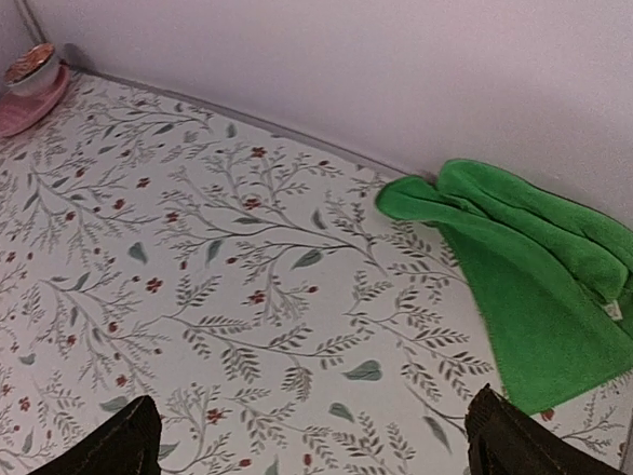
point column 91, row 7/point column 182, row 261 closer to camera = point column 182, row 261
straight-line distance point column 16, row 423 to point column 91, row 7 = 60 cm
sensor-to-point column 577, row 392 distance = 26 cm
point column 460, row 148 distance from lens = 34 cm
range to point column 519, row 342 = 29 cm
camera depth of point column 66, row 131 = 48 cm
